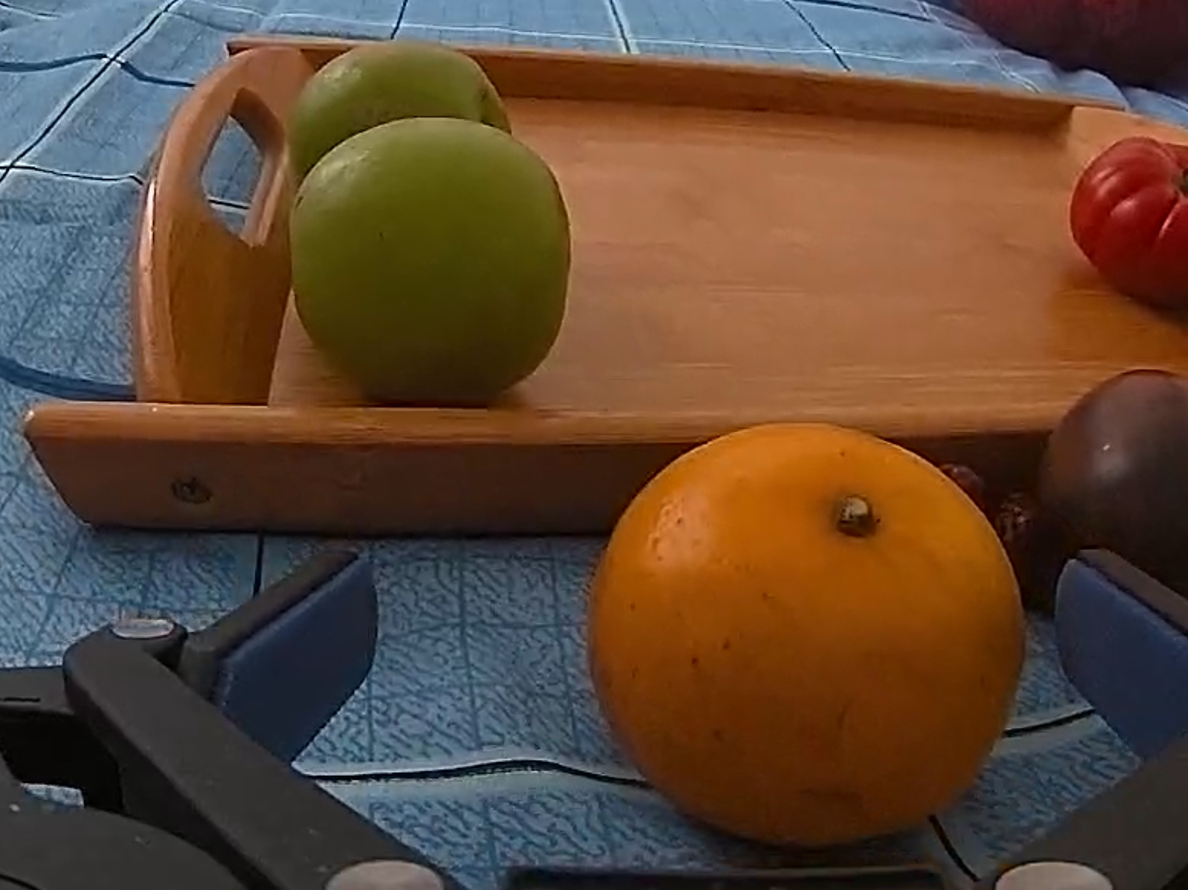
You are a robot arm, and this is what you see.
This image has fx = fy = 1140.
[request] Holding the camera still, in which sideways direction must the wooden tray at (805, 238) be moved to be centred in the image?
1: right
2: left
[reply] 2
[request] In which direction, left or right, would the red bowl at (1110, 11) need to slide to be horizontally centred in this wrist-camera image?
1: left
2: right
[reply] 1
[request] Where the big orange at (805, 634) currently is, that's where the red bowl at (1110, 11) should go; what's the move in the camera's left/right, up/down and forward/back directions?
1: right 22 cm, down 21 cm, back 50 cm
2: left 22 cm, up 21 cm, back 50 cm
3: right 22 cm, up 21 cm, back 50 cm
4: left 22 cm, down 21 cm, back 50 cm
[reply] 4
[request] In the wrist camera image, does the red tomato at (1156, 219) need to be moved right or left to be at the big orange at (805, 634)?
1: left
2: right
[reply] 1
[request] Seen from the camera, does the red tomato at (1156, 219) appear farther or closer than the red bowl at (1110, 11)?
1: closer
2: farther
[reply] 1
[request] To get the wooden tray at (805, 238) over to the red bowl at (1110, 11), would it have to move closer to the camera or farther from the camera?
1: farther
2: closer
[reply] 1
